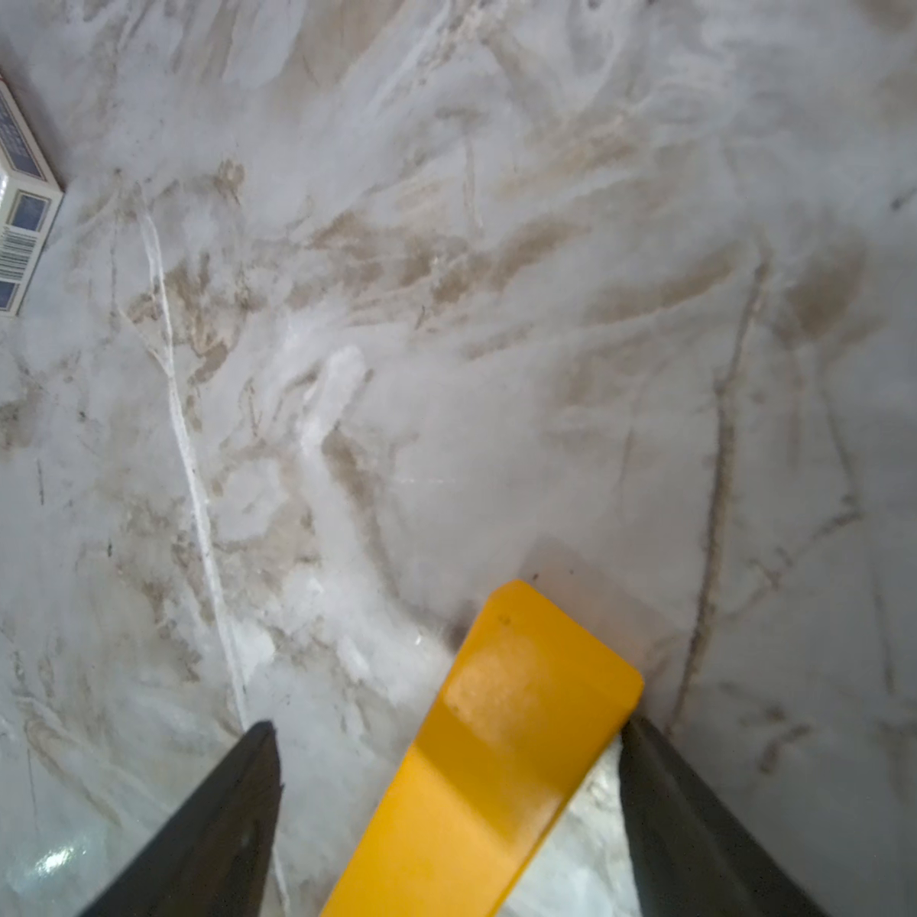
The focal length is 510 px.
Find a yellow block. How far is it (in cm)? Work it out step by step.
Pixel: (536, 698)
Edges: (412, 743), (550, 826)
Size in pixels = √((550 - 412)² + (826 - 743)²) = 161 px
Real size ≈ 2.8 cm
Depth = focal length × real size / size in pixels = 510 × 2.8 / 161 = 8.9 cm
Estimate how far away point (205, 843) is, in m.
0.067
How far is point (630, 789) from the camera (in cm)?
8.9
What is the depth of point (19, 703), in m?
0.225
